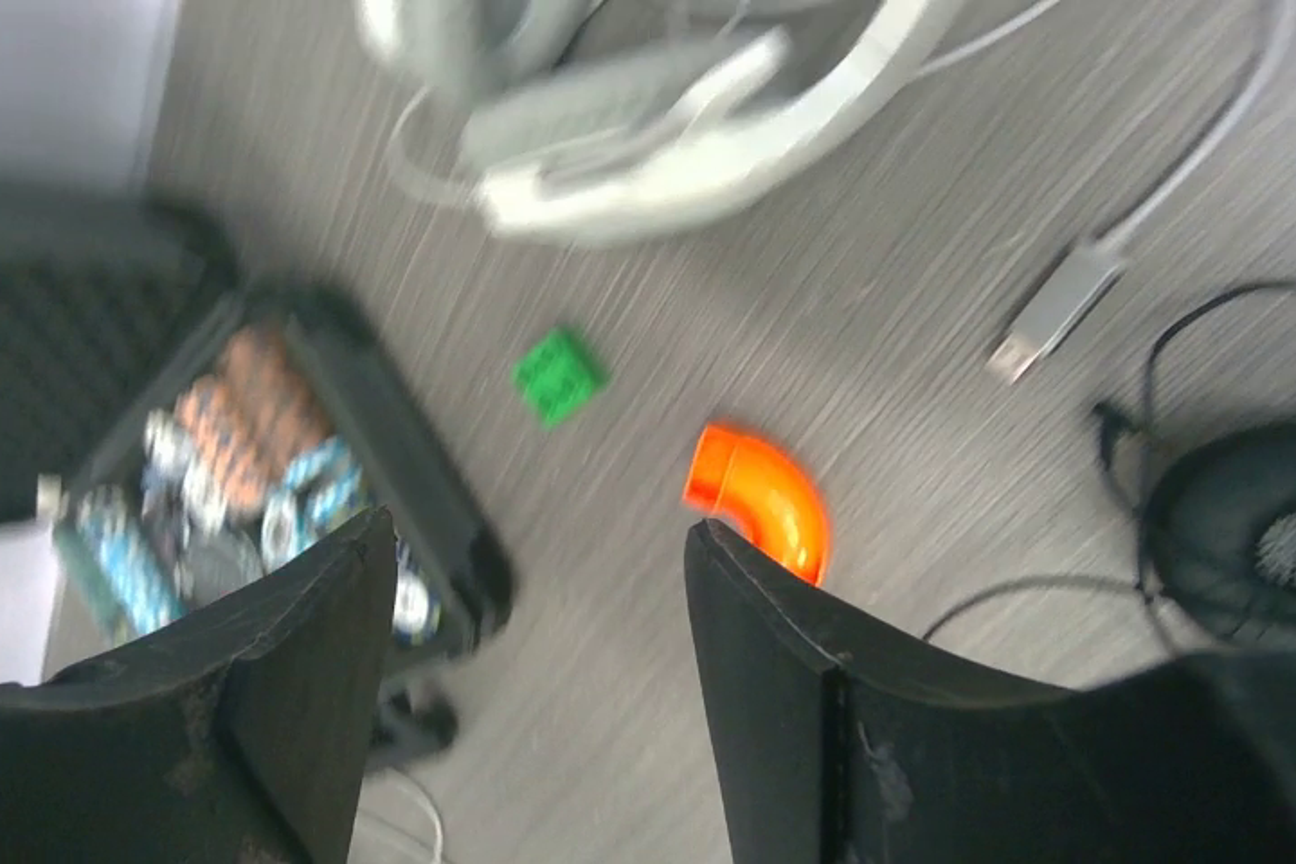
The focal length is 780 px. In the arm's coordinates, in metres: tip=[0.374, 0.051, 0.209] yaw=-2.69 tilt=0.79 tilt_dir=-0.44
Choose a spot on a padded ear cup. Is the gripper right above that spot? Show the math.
Padded ear cup: pixel (609, 94)
Spot straight below the gripper: (809, 370)
Error right in the picture ≈ -0.039 m
Error up in the picture ≈ 0.092 m
Picture right, in the arm's axes = (cos(yaw), sin(yaw)) = (cos(-2.69), sin(-2.69)) = (-0.900, -0.436)
Picture up, in the arm's axes = (-sin(yaw), cos(yaw)) = (0.436, -0.900)
Move = error right × picture right + error up × picture up = -0.039 × (-0.900, -0.436) + 0.092 × (0.436, -0.900) = (0.075, -0.066) m
Goal = tip + move = (0.374, 0.051) + (0.075, -0.066) = (0.449, -0.015) m
Length of the move = √(0.075² + (-0.066)²) = 0.100 m
Lined up (within 0.02 m)? 0.100 ≥ 0.02, so no
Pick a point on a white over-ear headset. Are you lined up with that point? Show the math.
White over-ear headset: pixel (629, 144)
Spot straight below the gripper: (809, 370)
Error right in the picture ≈ -0.033 m
Error up in the picture ≈ 0.078 m
Picture right, in the arm's axes = (cos(yaw), sin(yaw)) = (cos(-2.69), sin(-2.69)) = (-0.900, -0.436)
Picture up, in the arm's axes = (-sin(yaw), cos(yaw)) = (0.436, -0.900)
Move = error right × picture right + error up × picture up = -0.033 × (-0.900, -0.436) + 0.078 × (0.436, -0.900) = (0.064, -0.056) m
Goal = tip + move = (0.374, 0.051) + (0.064, -0.056) = (0.438, -0.005) m
Length of the move = √(0.064² + (-0.056)²) = 0.085 m
Lined up (within 0.02 m)? 0.085 ≥ 0.02, so no
